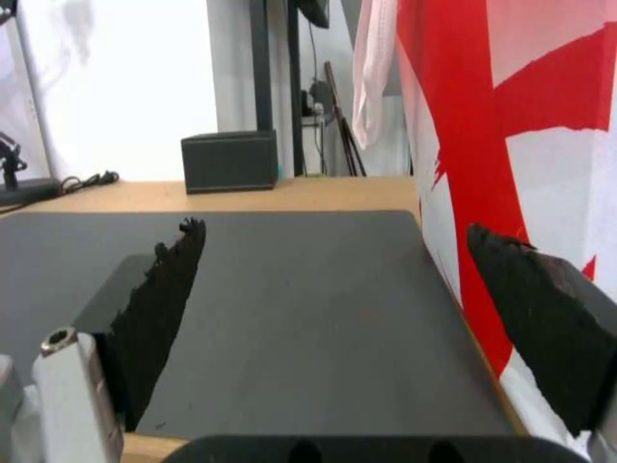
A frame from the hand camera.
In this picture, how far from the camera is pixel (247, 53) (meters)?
I'd estimate 1.020 meters.

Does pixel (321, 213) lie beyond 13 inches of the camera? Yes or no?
Yes

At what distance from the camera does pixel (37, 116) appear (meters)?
About 0.889 meters from the camera.

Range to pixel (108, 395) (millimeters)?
The camera is 76 millimeters from pixel (108, 395).

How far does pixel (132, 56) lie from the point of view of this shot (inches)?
About 32.6 inches.

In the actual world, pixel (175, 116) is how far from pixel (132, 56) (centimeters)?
roughly 15.7 centimeters

